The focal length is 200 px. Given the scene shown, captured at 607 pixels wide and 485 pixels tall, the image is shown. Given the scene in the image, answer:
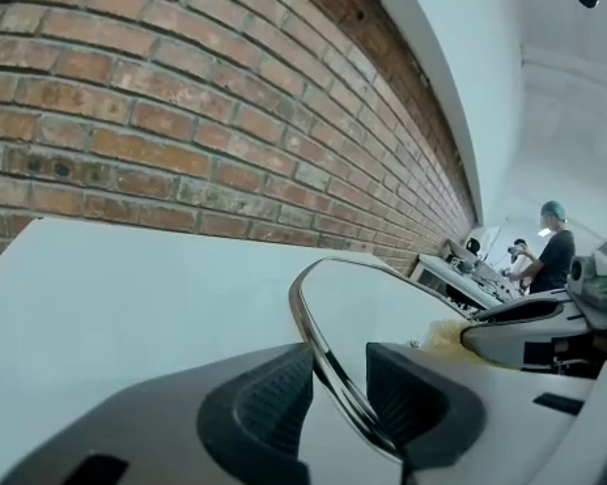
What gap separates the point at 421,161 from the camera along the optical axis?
2.531 ft

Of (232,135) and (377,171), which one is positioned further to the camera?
(377,171)

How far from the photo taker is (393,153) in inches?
25.44

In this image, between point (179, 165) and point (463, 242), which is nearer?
point (179, 165)

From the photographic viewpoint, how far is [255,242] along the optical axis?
1.289 feet

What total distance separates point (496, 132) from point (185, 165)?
1.740 m

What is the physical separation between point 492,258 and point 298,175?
4488mm

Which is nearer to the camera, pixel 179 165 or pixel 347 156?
pixel 179 165

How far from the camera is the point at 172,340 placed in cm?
15.1

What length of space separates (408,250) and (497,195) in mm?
2217

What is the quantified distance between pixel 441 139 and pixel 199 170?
41.32 inches

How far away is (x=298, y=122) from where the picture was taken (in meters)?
0.429

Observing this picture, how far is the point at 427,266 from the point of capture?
1226mm

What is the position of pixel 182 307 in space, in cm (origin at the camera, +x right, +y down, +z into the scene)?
(-12.5, 6.5, 18.7)

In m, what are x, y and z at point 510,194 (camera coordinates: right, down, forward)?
(3.033, -0.765, 1.937)

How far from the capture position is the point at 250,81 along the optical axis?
333 millimetres

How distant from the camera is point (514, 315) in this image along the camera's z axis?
114 millimetres

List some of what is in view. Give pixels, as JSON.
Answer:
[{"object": "lid", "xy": [368, 309]}]
